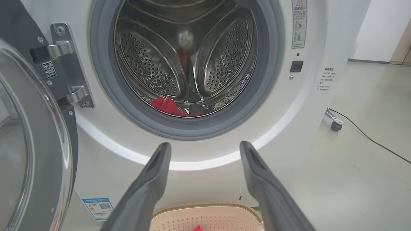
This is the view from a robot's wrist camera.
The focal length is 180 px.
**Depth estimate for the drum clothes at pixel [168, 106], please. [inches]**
16.3 inches

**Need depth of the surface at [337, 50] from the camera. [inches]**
11.4 inches

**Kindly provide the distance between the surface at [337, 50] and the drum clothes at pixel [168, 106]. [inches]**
13.6 inches

